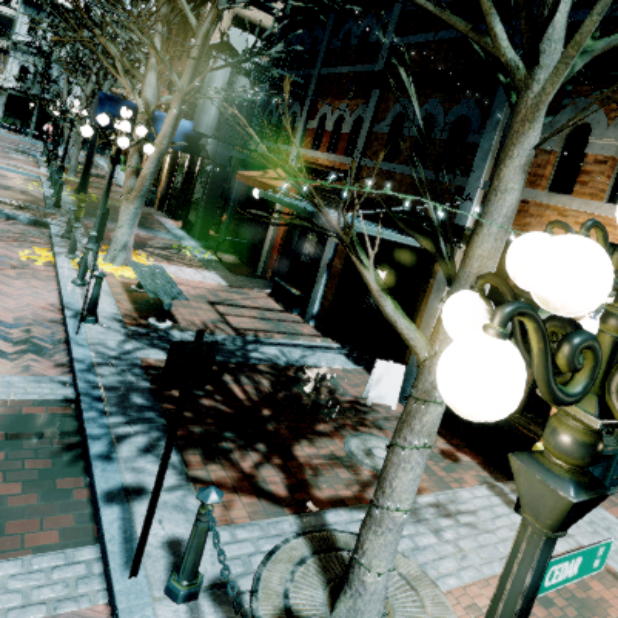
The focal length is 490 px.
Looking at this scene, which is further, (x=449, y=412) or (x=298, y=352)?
(x=298, y=352)

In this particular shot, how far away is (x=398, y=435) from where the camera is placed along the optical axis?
160 inches

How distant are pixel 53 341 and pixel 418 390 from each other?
250 inches

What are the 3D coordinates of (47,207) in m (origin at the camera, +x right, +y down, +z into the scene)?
(-8.47, -3.44, 16.95)

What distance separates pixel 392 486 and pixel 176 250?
1358 cm

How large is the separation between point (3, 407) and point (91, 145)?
17.3 m

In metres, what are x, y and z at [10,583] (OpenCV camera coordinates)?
(-2.17, 1.99, 4.19)

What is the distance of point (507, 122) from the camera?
772 centimetres

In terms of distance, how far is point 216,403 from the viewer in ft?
24.2

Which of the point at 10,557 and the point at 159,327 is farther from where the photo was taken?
the point at 159,327

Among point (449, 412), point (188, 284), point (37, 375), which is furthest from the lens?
point (188, 284)

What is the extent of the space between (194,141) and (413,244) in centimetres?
1337

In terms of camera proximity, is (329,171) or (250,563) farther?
(329,171)

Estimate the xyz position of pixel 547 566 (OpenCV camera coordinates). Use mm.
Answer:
(894, 945, 1861)

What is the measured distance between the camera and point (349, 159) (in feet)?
41.3

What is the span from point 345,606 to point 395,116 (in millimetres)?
9328

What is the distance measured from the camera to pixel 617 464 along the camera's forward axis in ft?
25.8

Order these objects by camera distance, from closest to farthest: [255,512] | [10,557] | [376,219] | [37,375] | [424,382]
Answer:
[424,382] < [10,557] < [255,512] < [37,375] < [376,219]

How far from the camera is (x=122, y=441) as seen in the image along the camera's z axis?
19.5ft

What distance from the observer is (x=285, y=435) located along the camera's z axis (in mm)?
6991

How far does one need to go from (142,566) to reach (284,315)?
842 centimetres

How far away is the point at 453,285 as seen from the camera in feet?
12.6

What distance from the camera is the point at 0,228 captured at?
13.5 m
